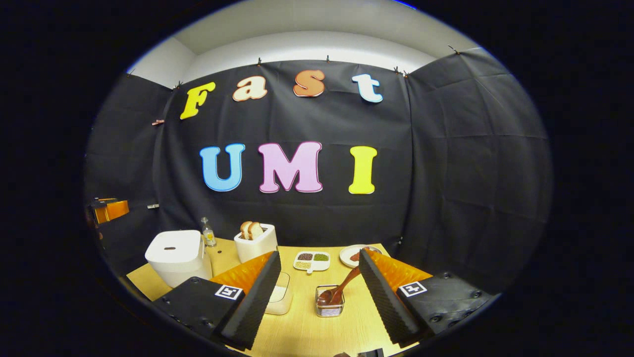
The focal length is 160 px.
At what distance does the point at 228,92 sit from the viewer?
791mm

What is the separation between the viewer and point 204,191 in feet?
2.753

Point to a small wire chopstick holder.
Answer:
(330, 300)

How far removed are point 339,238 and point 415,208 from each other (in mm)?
555

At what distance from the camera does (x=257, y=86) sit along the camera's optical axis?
0.829 metres

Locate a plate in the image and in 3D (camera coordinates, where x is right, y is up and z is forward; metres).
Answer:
[352, 255], at (0.164, -0.387, 0.658)

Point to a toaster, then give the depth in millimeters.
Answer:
(255,240), 561 millimeters

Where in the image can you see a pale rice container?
(280, 297)

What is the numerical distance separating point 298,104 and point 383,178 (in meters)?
0.744

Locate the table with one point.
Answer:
(302, 327)

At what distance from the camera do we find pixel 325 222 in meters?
0.910

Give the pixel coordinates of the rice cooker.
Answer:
[176, 255]

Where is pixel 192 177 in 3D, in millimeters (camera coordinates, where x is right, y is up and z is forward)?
(-825, 36, 803)

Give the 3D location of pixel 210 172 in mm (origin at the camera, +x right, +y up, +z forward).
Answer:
(-676, 73, 831)

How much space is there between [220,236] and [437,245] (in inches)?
54.29

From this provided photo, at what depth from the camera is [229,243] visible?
0.769 meters

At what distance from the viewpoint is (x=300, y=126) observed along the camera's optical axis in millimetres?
871

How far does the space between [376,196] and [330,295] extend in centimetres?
73.5

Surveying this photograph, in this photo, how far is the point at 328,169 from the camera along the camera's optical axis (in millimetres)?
901

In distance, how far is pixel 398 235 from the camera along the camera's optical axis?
0.966m

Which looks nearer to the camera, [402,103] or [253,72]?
[253,72]
